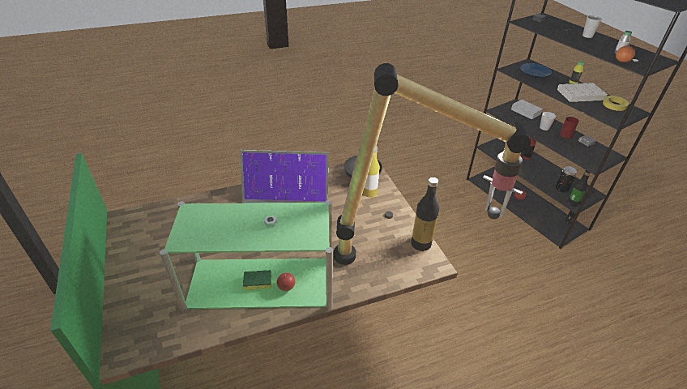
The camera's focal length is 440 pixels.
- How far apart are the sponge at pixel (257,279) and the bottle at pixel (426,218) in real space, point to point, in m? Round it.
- Roughly 0.6 m
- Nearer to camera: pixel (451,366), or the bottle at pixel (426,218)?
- The bottle at pixel (426,218)
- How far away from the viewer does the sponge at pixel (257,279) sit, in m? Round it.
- Roughly 1.5 m
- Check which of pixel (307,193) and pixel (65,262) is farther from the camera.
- Pixel (307,193)
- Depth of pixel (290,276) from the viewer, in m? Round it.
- Roughly 1.4 m
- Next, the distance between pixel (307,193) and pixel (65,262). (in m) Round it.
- Roughly 0.9 m
